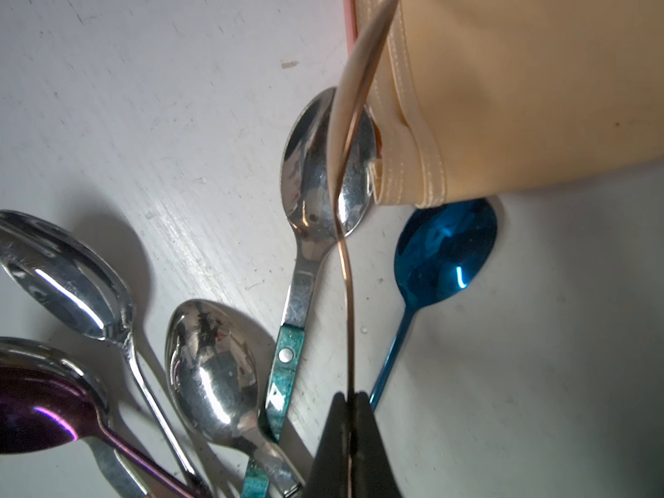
Of the spot at 570,139 and the spot at 663,374, the camera is farther from the spot at 663,374.
Looking at the spot at 487,421 and the spot at 482,129, what sits nearer the lens is the spot at 482,129.
The spot at 253,323 sits 13.8 cm from the camera.
Relative to the camera, the spot at 588,196 sits at a depth of 12.8 cm.
Taking depth into account, the spot at 487,421 and the spot at 253,323 are 12.5 cm apart.
